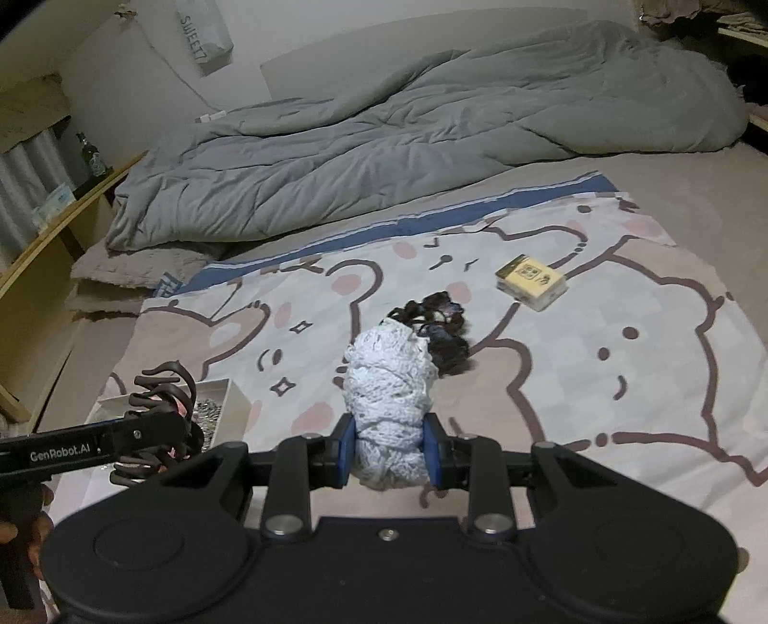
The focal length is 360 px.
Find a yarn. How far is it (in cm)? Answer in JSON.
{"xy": [390, 369], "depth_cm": 13.5}
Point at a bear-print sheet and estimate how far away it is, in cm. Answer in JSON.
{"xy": [641, 371], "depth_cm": 28.5}
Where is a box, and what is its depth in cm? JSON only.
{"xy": [526, 278], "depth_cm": 39.3}
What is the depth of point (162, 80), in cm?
84.2
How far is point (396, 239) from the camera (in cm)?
54.6
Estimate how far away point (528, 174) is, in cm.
63.2
